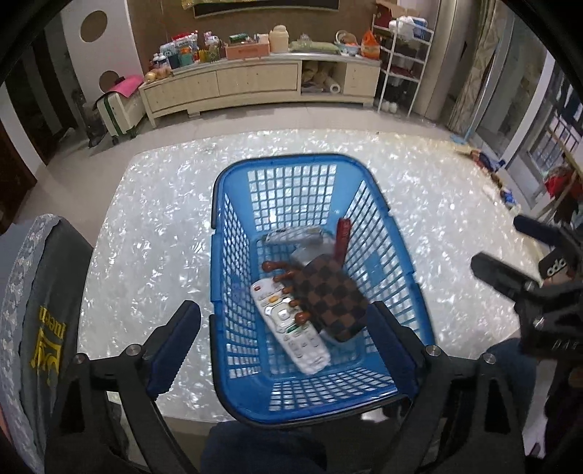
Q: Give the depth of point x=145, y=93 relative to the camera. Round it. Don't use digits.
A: forty-seven inches
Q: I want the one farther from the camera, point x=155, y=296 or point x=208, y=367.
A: point x=155, y=296
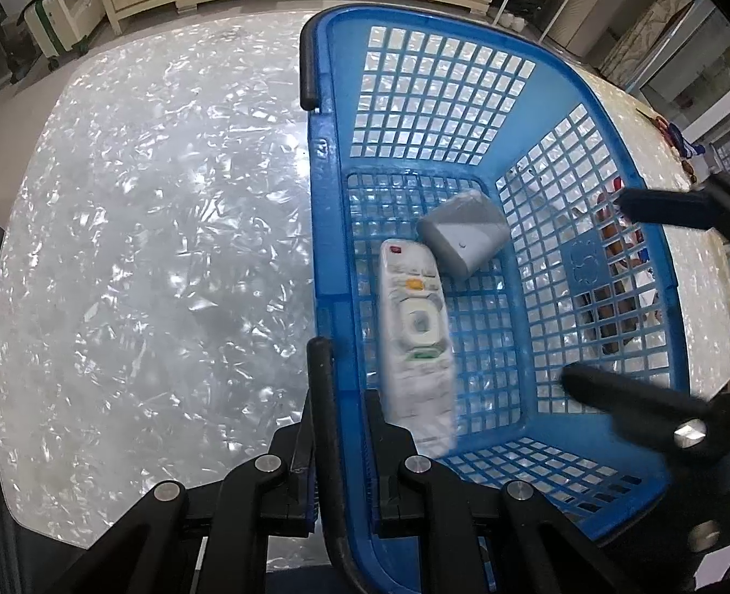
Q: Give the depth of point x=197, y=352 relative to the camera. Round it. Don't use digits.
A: eight inches
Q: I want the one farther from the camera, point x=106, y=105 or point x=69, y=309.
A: point x=106, y=105
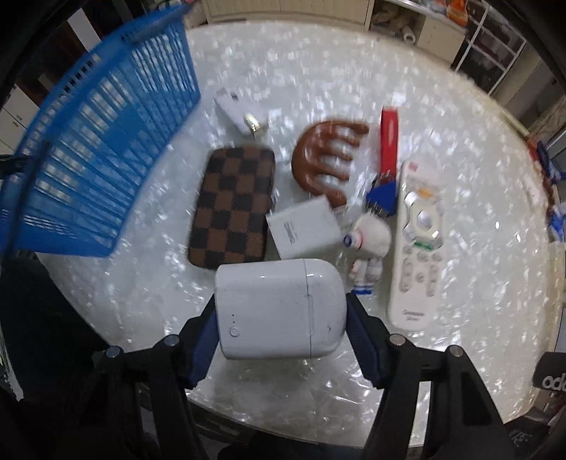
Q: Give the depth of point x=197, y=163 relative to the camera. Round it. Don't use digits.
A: eight inches
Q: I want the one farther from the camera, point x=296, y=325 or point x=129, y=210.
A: point x=129, y=210
